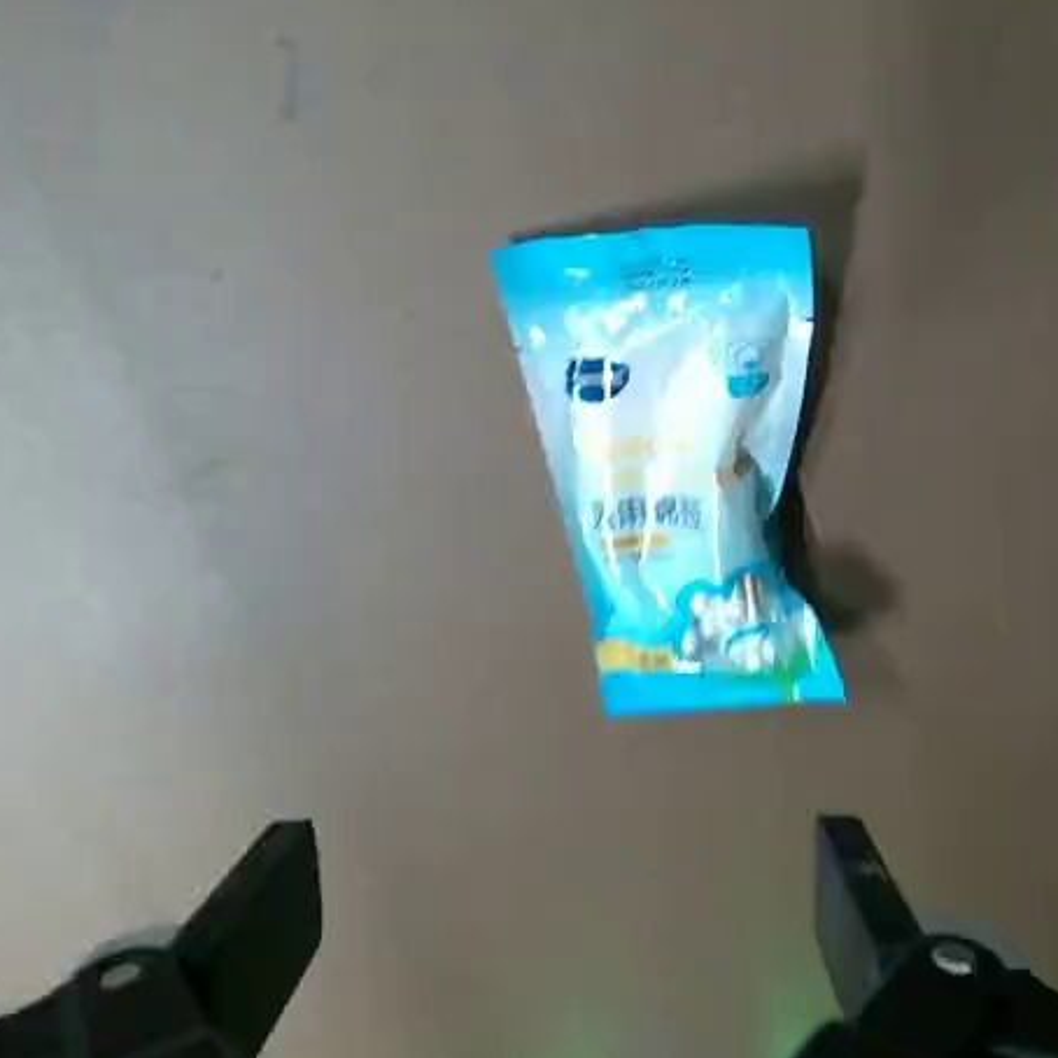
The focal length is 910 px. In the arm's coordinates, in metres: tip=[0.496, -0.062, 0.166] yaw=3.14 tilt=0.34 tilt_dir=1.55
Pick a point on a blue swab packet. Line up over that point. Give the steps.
Blue swab packet: pixel (679, 478)
Where the gripper would land: (600, 473)
Gap right in the image ~ 0.025 m
Gap up in the image ~ 0.001 m
Image right, in the arm's axes = (cos(yaw), sin(yaw)) = (cos(3.14), sin(3.14)) = (-1.000, 0.002)
Image up, in the arm's axes = (-sin(yaw), cos(yaw)) = (-0.002, -1.000)
Move = gap right * image right + gap up * image up = 0.025 * (-1.000, 0.002) + 0.001 * (-0.002, -1.000) = (-0.025, -0.001) m
Goal = tip + move = (0.496, -0.062) + (-0.025, -0.001) = (0.471, -0.063) m
Distance to move = sqrt((-0.025)**2 + (-0.001)**2) = 0.025 m
Lined up already (within 0.02 m)? 0.025 >= 0.02, so no
